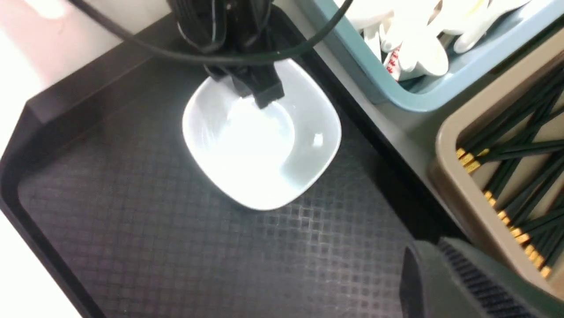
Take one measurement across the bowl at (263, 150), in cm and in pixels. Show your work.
Actual size ~ 12.4 cm
Opposite edges: (210, 178), (313, 80)
Size in the image = sqrt((313 - 210)**2 + (178 - 80)**2) = 142 px
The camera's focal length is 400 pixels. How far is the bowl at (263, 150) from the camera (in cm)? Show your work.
Depth = focal length * actual size / size in the image = 400 * 12.4 / 142 = 34.9 cm
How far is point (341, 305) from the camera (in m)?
0.34
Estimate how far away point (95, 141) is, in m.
0.34
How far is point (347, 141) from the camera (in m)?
0.37
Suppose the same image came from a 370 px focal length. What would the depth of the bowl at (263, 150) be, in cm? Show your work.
Depth = focal length * actual size / size in the image = 370 * 12.4 / 142 = 32.3 cm
